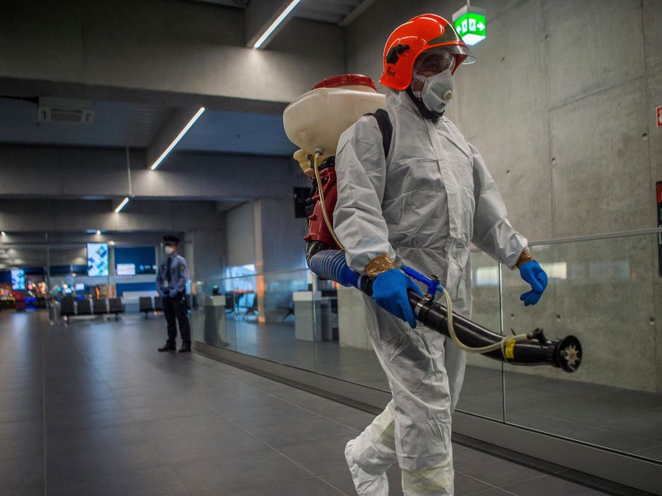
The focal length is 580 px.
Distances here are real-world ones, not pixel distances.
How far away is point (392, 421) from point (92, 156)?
14.4 m

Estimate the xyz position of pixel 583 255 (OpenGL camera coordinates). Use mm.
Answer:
(1387, -40, -3155)

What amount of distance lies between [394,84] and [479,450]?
2208 millimetres

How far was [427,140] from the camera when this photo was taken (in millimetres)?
2055

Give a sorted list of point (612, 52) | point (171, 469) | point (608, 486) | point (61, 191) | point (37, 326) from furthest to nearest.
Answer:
1. point (37, 326)
2. point (61, 191)
3. point (612, 52)
4. point (171, 469)
5. point (608, 486)

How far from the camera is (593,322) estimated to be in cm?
302

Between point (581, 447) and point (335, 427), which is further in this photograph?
point (335, 427)

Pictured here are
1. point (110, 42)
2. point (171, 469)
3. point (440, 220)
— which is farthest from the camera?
point (110, 42)

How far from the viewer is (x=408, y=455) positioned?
186cm

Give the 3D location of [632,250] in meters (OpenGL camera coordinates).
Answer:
(1.51, -0.01, -2.86)

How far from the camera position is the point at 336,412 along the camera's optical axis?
445 cm

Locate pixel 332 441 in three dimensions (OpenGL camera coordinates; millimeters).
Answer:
(12, -1215, -3636)

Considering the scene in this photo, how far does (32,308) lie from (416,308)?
49.7 metres

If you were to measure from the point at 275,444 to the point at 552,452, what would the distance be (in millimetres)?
1637

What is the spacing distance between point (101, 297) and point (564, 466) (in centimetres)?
2375

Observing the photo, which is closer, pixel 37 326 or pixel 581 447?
pixel 581 447

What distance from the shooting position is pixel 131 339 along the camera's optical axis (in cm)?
1215

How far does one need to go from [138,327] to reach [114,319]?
6035mm

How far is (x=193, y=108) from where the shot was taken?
1058 centimetres

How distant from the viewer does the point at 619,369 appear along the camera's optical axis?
9.33 ft

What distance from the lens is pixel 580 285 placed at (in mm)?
3147

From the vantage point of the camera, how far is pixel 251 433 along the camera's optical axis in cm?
395

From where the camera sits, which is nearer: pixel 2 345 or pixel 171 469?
pixel 171 469
